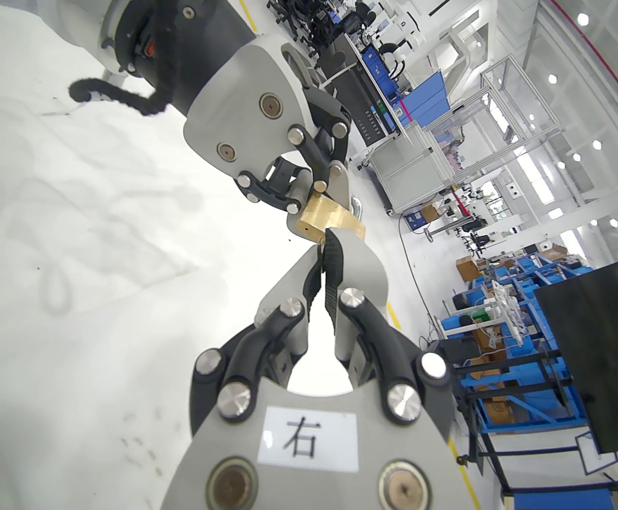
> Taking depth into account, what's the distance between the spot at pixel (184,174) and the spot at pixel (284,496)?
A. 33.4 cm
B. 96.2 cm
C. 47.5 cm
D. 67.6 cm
A.
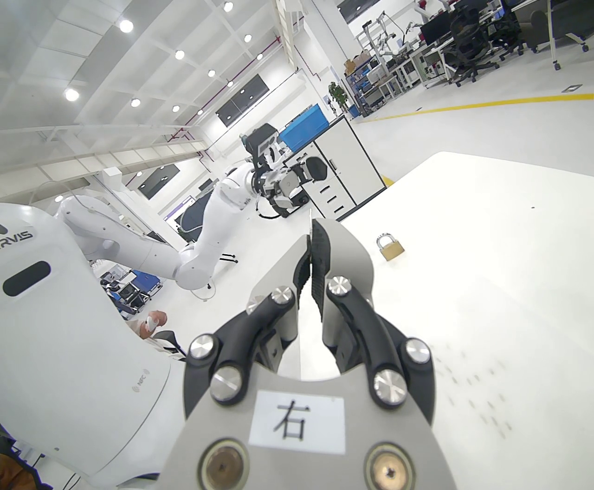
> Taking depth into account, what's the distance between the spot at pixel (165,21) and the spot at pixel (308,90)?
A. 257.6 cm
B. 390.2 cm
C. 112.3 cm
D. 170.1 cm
B.
